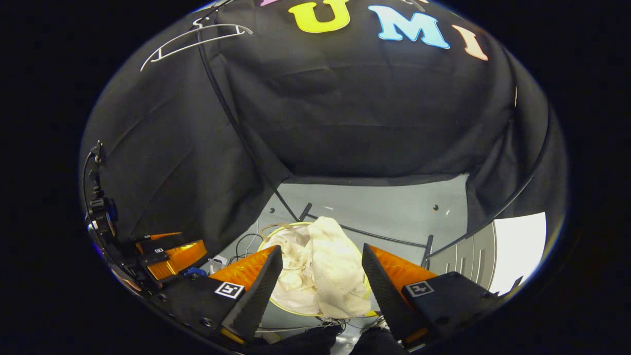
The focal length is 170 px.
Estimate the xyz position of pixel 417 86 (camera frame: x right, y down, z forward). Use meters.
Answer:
(0.513, -0.530, 0.584)

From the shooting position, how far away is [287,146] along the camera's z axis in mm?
1230

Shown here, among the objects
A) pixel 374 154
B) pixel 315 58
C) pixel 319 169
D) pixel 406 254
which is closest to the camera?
pixel 315 58

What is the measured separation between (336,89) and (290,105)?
1.027ft

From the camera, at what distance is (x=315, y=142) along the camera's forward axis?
1118mm

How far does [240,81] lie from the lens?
80.8 centimetres

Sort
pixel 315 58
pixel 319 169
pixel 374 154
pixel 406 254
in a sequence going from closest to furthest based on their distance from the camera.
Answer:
1. pixel 315 58
2. pixel 406 254
3. pixel 374 154
4. pixel 319 169

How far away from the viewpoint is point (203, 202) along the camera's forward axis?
1.05 metres

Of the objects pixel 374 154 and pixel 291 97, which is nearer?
pixel 291 97

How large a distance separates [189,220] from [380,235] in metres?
1.41

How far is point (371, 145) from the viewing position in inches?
39.92

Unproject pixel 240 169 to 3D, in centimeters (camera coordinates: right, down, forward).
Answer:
(-68.0, -8.1, 136.7)

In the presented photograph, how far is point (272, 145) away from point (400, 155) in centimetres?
97.7

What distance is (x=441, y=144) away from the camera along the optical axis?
2.748ft

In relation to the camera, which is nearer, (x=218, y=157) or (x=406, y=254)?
(x=406, y=254)

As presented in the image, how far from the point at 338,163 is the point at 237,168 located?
0.88 metres

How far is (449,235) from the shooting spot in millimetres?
750

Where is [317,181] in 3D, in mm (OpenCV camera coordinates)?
(16, 36, 1441)

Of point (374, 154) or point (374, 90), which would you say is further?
point (374, 154)

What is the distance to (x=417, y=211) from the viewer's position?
38.65 inches

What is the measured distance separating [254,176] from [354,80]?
1302 millimetres

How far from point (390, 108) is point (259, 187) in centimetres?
143.9

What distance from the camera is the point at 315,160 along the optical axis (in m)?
1.27
